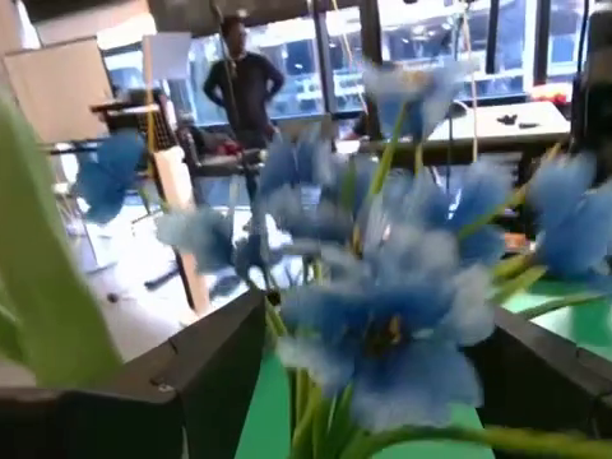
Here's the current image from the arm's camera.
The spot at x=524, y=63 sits 2.746 metres from the camera.
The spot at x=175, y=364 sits 0.067 metres from the camera.
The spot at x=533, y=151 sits 0.817 metres from the camera.
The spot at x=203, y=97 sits 3.444 metres from the camera.
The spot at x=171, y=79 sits 3.247 metres from the camera.
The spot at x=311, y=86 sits 3.186 metres from the camera.
